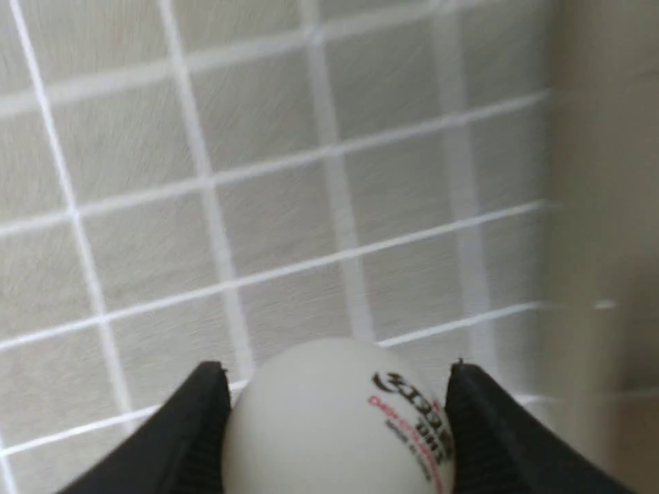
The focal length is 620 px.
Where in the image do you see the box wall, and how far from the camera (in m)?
[658, 206], 0.272 m

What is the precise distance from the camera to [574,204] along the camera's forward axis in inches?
10.51

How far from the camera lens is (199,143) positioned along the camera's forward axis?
24.4 cm

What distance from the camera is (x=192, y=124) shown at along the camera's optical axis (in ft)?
0.795

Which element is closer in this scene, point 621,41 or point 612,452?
point 621,41

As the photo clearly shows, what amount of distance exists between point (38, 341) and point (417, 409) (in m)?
0.193

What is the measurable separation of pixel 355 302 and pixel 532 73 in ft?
0.391

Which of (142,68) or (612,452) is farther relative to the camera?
(612,452)

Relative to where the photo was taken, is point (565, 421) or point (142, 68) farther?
point (565, 421)

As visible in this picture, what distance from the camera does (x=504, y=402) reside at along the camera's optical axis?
98mm

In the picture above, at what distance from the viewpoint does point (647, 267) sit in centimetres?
27.5

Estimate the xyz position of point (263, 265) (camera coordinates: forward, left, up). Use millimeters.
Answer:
(254, 27, -8)

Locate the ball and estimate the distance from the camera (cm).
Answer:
(336, 418), 9.6 cm

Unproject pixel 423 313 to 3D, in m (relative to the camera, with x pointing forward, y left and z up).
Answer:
(0.267, -0.040, -0.029)

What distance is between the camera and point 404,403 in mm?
101

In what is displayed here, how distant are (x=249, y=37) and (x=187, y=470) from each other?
0.192 metres

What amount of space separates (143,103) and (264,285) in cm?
8.6

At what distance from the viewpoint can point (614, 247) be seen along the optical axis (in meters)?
0.272

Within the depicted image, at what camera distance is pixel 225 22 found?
0.238 m
